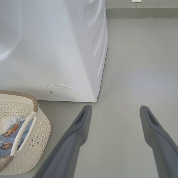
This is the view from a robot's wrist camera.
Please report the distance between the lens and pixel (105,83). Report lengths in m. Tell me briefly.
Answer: Pixel (105,83) lies at roughly 0.521 m from the camera.
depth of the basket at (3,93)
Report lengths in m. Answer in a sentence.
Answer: In camera coordinates, the basket at (3,93) has a depth of 0.421 m.
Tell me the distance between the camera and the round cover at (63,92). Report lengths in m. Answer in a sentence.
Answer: The estimated depth of the round cover at (63,92) from the camera is 0.439 m.
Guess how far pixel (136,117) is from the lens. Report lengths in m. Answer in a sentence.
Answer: Relative to the camera, pixel (136,117) sits at a depth of 0.405 m.
